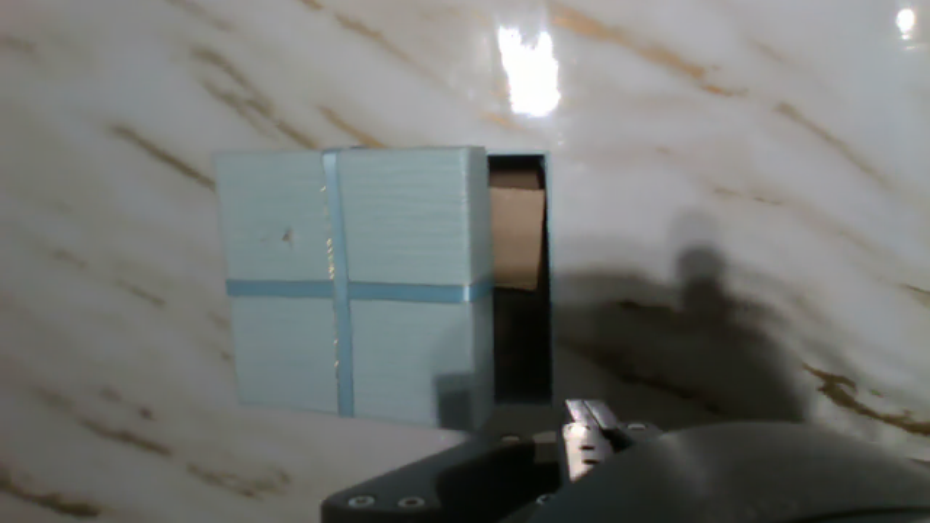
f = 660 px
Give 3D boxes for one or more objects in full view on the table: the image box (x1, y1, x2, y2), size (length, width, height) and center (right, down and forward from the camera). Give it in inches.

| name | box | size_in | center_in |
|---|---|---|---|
| blue gift box | [215, 148, 494, 429] | [5.9, 5.7, 4.1] | [-2.3, 0.4, 15.3] |

